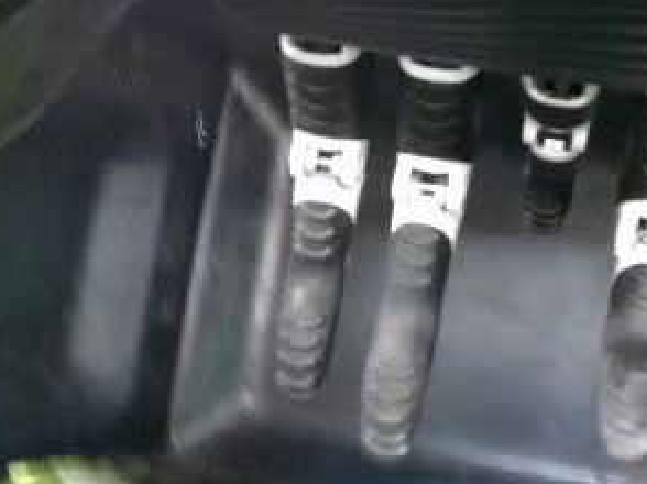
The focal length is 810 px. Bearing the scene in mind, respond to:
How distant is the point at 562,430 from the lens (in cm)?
30.0

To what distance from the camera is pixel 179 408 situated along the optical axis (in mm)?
368

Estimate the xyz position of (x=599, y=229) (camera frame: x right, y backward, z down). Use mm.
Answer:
(109, -307, -5)

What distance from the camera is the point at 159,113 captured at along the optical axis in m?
0.344

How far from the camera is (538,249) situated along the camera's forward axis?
0.320 metres

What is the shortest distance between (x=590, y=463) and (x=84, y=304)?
21.1 centimetres

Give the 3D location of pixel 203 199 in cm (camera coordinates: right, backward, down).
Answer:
(-5.6, -37.7, -2.0)

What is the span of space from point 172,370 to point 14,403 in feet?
0.283

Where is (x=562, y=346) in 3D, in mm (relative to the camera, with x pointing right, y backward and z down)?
(93, -307, 42)

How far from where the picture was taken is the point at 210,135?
0.376 metres

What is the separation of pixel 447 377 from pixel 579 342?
0.192 feet

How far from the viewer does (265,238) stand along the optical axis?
395 mm

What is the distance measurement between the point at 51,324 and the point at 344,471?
134mm

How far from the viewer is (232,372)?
383 millimetres

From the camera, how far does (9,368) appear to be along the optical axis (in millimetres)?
297

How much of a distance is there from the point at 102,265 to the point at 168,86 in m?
0.080

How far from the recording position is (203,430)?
0.370m
